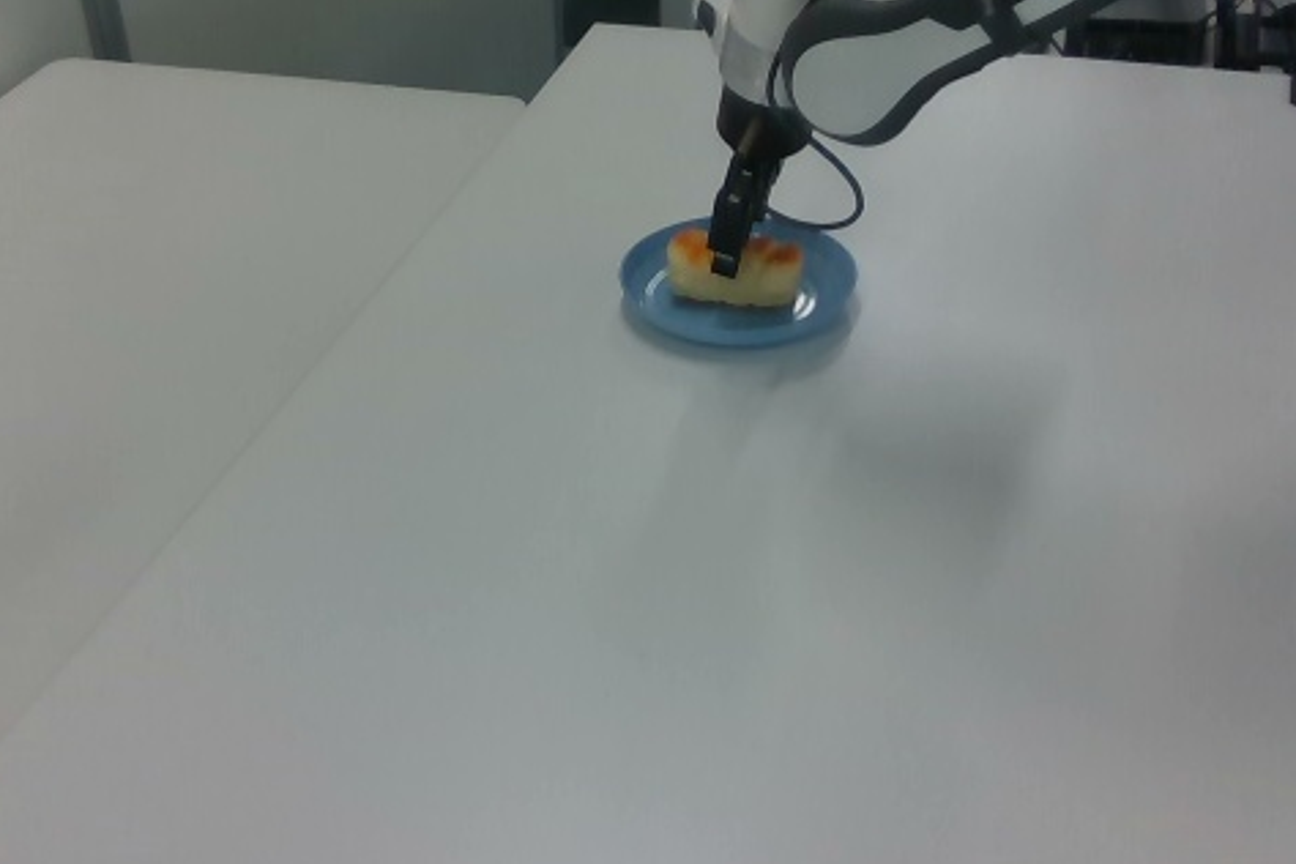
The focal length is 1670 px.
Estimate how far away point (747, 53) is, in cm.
119.8
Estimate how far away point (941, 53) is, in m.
1.027
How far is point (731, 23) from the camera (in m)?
1.204
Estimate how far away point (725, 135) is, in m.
1.273
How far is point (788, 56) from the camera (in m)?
1.094
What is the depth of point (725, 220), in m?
1.286
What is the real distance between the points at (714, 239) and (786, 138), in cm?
9.8
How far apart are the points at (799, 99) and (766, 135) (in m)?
0.156
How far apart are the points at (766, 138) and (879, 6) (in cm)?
21.4
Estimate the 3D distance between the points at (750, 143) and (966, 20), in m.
0.269
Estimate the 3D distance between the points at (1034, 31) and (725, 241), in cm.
35.2
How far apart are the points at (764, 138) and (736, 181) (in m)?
0.042
